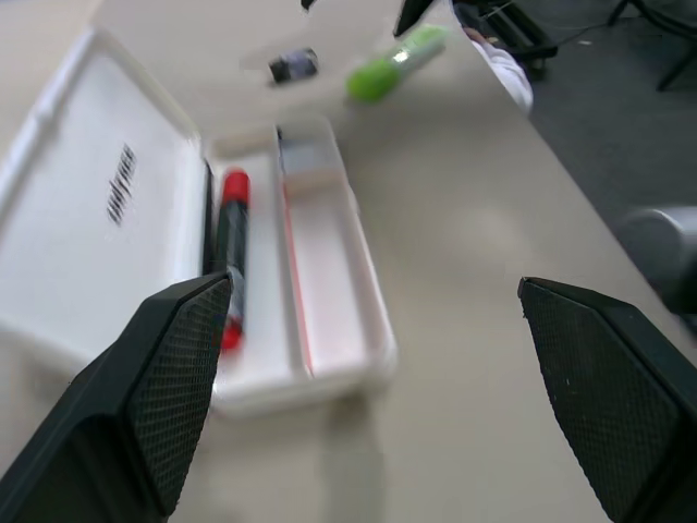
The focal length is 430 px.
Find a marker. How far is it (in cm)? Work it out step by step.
Pixel: (233, 226)
Endpoints: (216, 259), (244, 260)
Size in the image = sqrt((244 - 216)^2 + (260 - 259)^2) = 28 px
Real size ≈ 1.4 cm
Depth = focal length * real size / size in the image = 430 * 1.4 / 28 = 21.5 cm
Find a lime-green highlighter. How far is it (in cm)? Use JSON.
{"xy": [376, 76], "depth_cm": 32.7}
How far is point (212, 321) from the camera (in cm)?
9.1
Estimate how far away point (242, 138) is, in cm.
29.5
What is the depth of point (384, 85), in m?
0.33
